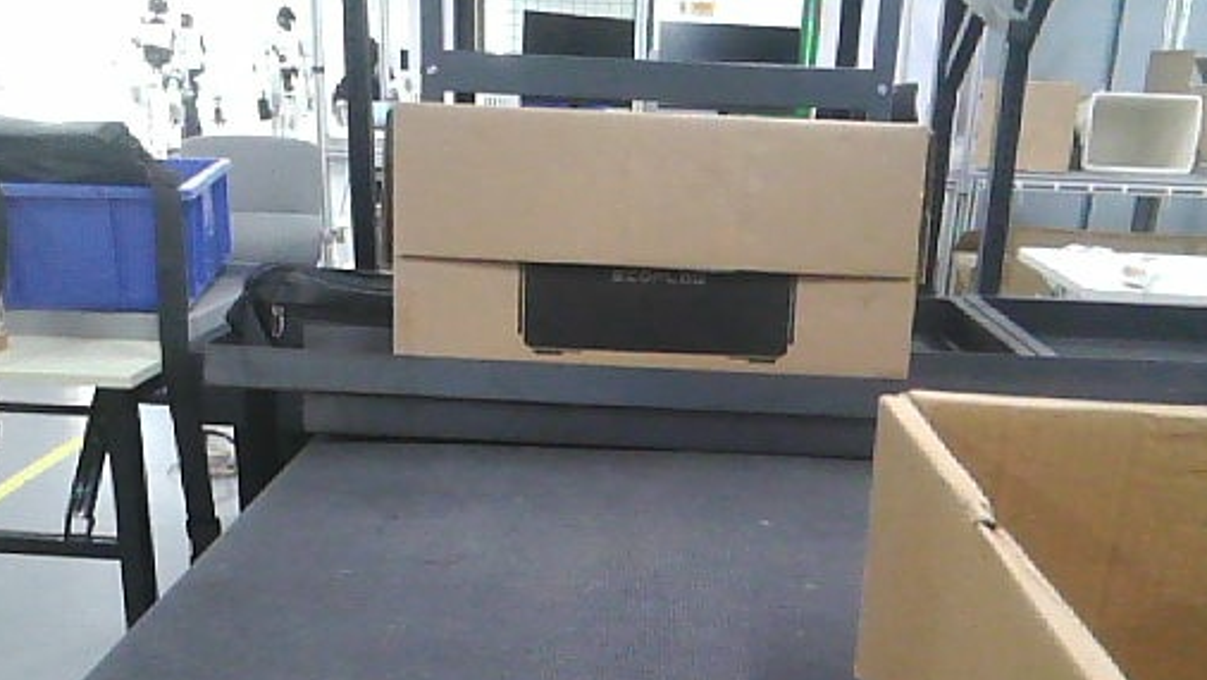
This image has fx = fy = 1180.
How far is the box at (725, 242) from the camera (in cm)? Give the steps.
Real size ~ 44.4 cm
Endpoints: (395, 228), (917, 251)
Size in the image = sqrt((917 - 395)**2 + (251 - 228)**2) = 523 px
Depth = focal length * real size / size in the image = 1180 * 44.4 / 523 = 100.2 cm
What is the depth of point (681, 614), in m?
0.757
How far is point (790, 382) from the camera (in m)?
1.026
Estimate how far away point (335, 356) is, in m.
1.021
